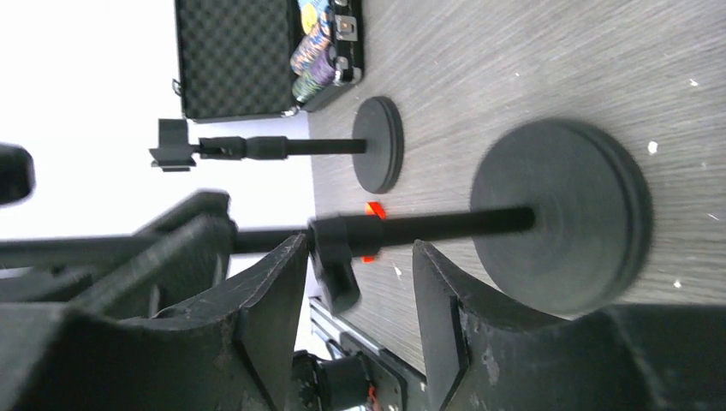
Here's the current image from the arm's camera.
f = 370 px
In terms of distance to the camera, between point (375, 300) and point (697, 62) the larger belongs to point (375, 300).
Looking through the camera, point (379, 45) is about 408 mm away.
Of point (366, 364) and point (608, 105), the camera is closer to point (608, 105).
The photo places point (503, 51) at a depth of 245 mm.
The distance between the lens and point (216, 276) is 146 mm.
